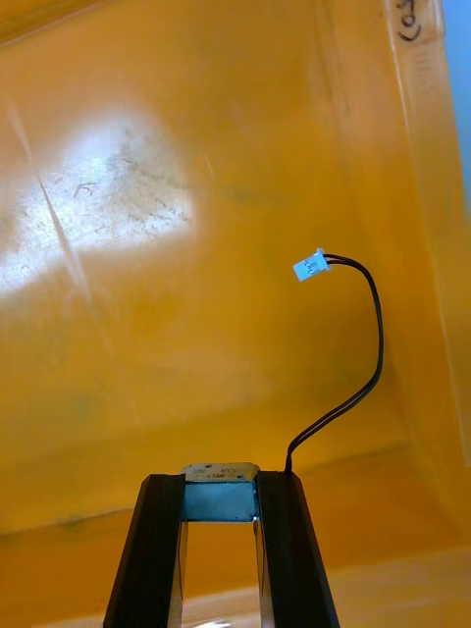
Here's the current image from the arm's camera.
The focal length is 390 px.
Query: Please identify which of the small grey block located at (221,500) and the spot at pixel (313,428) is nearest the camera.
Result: small grey block located at (221,500)
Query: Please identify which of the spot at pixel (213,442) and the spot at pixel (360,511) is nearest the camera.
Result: spot at pixel (360,511)
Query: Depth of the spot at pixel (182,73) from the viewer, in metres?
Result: 0.181
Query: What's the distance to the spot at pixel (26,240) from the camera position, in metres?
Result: 0.207
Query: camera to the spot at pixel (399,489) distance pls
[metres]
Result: 0.205
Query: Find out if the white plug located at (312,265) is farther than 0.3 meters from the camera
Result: No.
